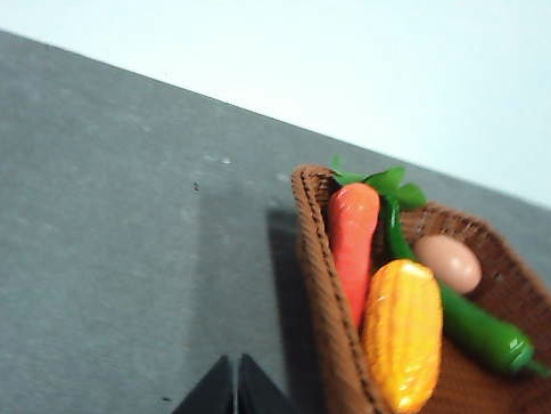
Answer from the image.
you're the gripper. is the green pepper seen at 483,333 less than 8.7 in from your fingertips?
No.
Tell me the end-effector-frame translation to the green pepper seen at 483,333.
Right 6.7 in, then down 4.5 in, then forward 8.4 in.
